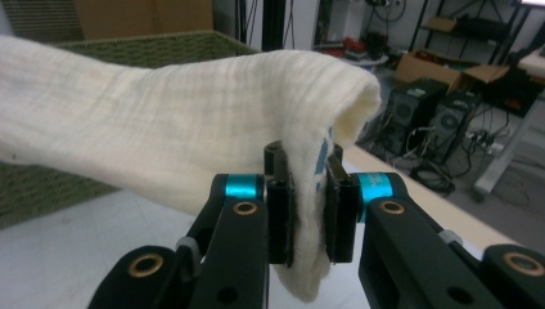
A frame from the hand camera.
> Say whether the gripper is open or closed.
Closed, gripping fabric
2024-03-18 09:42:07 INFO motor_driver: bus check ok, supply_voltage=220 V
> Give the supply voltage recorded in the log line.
220 V
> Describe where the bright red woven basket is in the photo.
The basket is green, not red; it's behind the fabric.
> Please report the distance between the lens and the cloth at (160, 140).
about 0.140 metres
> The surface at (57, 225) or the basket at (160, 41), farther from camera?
the basket at (160, 41)
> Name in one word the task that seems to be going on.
Laundry
